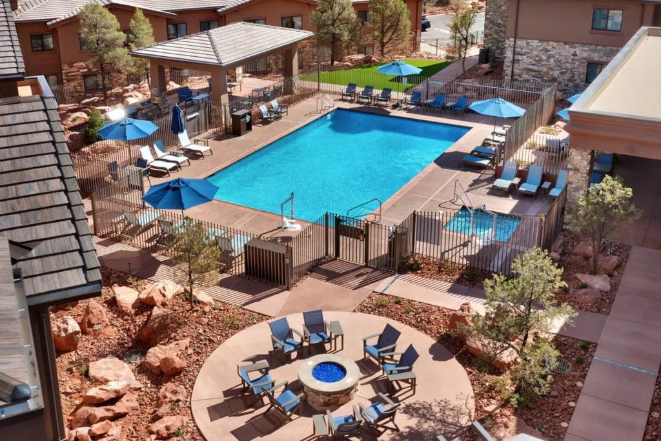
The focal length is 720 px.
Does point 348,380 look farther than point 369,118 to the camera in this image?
No

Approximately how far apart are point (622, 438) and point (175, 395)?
29.2 feet

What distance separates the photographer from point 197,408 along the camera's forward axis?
48.2 ft

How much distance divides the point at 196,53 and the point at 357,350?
20.9 metres

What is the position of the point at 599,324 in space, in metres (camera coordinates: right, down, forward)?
(6.53, 2.52, 17.42)

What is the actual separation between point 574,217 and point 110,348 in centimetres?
1281

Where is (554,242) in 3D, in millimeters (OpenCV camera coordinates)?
(6719, 659, 21547)

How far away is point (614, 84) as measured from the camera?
23.5 meters

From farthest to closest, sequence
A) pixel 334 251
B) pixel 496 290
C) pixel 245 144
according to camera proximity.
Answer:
pixel 245 144 → pixel 334 251 → pixel 496 290

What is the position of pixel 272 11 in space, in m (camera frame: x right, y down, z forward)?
(-3.72, -13.29, 45.72)

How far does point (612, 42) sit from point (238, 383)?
2959 centimetres

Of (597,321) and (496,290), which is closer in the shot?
(496,290)

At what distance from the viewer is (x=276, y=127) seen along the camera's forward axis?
111ft

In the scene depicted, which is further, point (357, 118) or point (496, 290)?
point (357, 118)

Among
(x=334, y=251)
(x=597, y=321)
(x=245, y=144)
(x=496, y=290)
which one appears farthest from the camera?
(x=245, y=144)

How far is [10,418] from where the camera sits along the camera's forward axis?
23.4ft

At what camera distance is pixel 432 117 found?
34812 millimetres

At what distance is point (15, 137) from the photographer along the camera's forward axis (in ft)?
39.8

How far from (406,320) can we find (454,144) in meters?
15.4

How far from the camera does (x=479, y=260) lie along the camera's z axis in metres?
20.7

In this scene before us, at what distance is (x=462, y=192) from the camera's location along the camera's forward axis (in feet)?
86.7

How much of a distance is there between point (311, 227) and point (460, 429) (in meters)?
8.72

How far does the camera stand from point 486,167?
1120 inches
